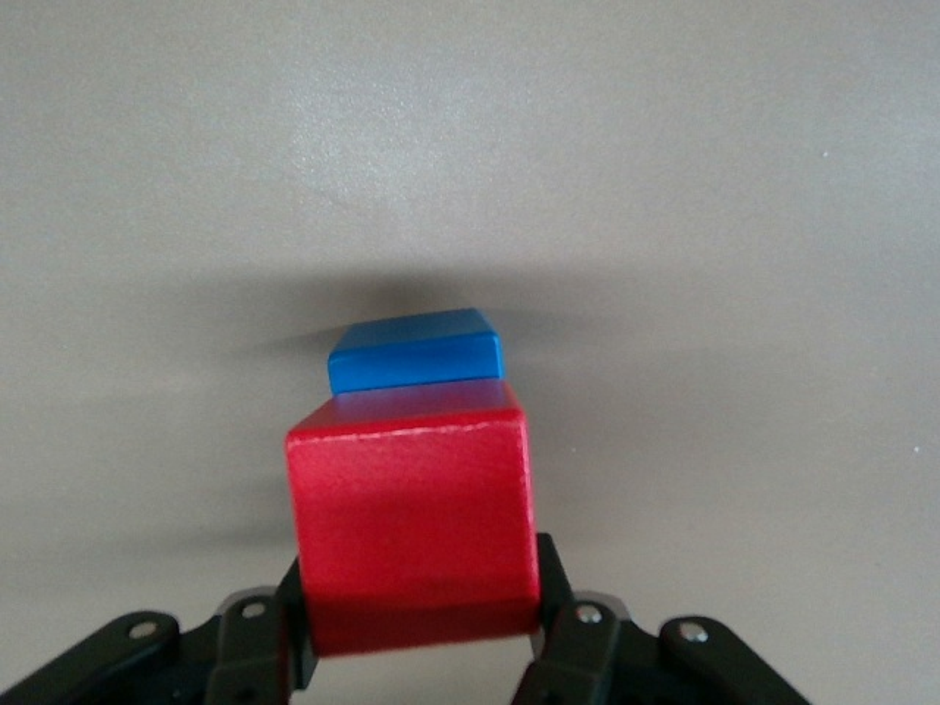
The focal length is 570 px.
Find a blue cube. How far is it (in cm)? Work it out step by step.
Location: (445, 345)
Edge pixels: (330, 357), (498, 342)
Apparent span = √((498 − 330)² + (357 − 342)²) = 169 px
Real span ≈ 4.8 cm
Depth = focal length × real span / apparent span = 570 × 4.8 / 169 = 16.2 cm
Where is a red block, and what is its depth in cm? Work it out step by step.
Location: (409, 476)
Edge pixels: (297, 528), (531, 503)
Apparent span = √((531 − 297)² + (528 − 503)²) = 235 px
Real span ≈ 5.0 cm
Depth = focal length × real span / apparent span = 570 × 5.0 / 235 = 12.1 cm
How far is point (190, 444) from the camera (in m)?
0.208
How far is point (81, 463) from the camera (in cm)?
20.6
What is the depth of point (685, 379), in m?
0.222
